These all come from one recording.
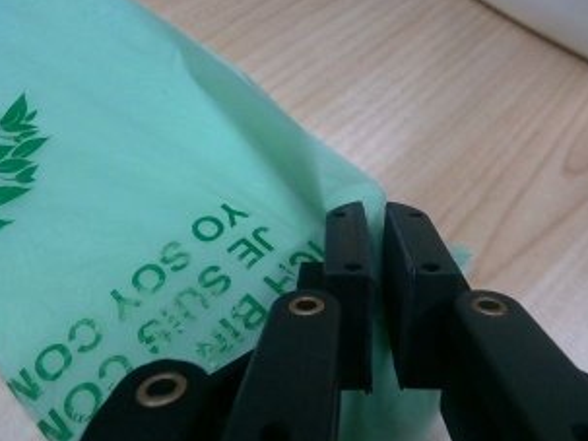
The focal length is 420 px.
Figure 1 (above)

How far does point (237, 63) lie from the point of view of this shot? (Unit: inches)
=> approx. 6.0 in
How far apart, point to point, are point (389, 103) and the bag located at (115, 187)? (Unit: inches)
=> approx. 3.5 in
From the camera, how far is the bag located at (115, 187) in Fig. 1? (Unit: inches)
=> approx. 4.4 in
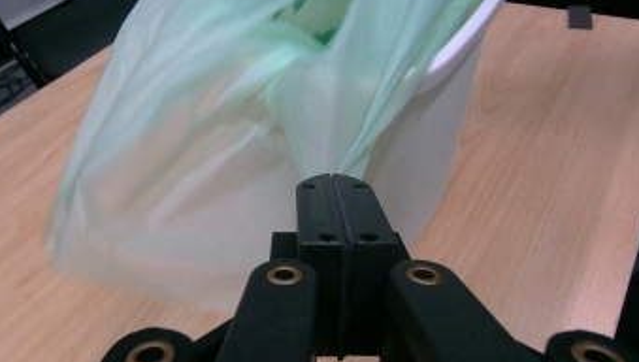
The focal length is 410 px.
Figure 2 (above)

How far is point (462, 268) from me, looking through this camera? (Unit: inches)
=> approx. 10.5 in
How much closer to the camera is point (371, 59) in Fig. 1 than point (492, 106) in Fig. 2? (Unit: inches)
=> 8.6 in
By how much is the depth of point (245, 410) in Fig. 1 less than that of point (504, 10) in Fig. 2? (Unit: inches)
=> 16.7 in
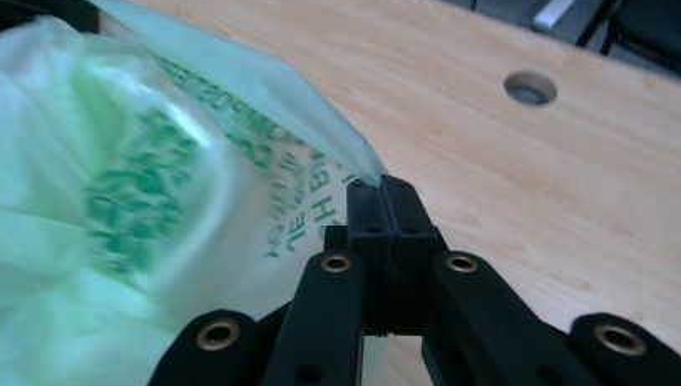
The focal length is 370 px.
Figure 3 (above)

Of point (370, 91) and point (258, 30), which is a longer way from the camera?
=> point (258, 30)
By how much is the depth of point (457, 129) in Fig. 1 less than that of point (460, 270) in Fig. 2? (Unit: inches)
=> 5.2 in
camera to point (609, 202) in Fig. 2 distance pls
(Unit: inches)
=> approx. 11.4 in
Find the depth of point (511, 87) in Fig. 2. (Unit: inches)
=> approx. 15.1 in
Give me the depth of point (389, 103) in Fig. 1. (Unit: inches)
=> approx. 5.5 in
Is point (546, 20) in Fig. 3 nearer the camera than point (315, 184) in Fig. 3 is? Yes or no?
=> no
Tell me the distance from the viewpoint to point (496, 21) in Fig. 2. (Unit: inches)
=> approx. 18.1 in
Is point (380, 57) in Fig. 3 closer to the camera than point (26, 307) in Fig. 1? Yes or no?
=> no
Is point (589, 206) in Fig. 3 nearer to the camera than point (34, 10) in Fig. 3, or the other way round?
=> point (34, 10) in Fig. 3
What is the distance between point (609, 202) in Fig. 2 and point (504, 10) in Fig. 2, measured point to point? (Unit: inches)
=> approx. 10.8 in
